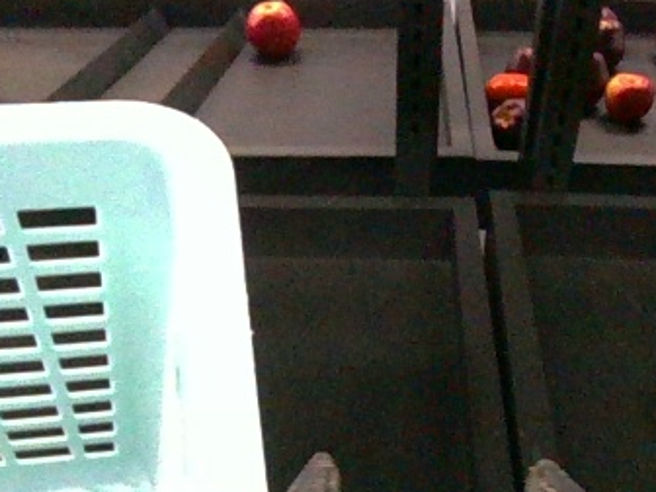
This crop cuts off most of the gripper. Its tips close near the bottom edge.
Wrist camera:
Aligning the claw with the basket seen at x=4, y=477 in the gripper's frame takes 178 mm to the left and 178 mm down.
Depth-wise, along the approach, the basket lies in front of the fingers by 198 mm.
